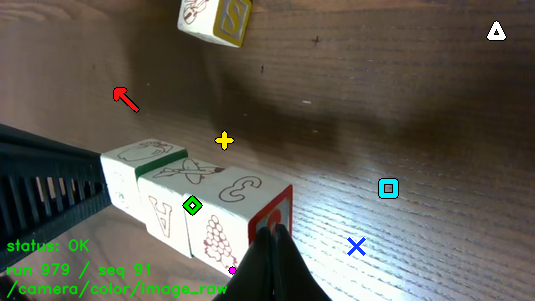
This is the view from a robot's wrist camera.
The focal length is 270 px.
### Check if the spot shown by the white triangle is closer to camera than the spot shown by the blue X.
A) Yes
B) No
A

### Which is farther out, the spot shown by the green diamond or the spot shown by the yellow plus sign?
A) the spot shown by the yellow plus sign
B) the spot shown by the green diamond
A

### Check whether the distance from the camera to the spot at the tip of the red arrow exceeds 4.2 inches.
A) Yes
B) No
A

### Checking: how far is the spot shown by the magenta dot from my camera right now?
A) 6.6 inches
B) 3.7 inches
B

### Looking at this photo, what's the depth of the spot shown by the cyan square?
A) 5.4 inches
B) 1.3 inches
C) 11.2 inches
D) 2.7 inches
A

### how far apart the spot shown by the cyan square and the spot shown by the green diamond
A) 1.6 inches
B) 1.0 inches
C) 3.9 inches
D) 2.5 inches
C

